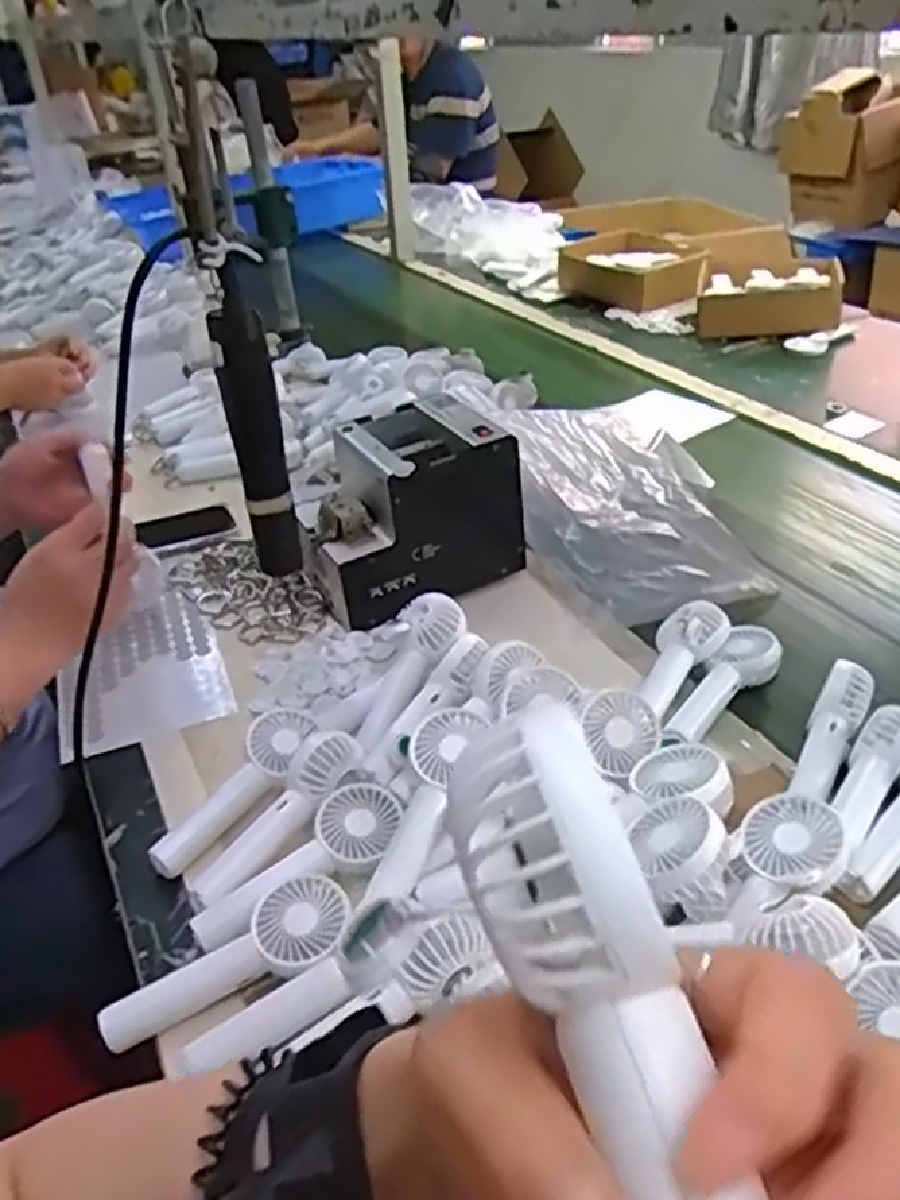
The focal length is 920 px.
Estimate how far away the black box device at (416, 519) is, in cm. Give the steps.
Endpoints: (302, 542), (520, 462)
Real size ≈ 21.4 cm
Size in the image = √((520 - 302)² + (542 - 462)²) = 232 px
Depth = focal length × real size / size in the image = 920 × 21.4 / 232 = 84.9 cm
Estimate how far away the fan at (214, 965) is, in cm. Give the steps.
Endpoints: (98, 1024), (348, 899)
Real size ≈ 15.9 cm
Size in the image = √((348 - 98)² + (1024 - 899)²) = 280 px
Depth = focal length × real size / size in the image = 920 × 15.9 / 280 = 52.2 cm
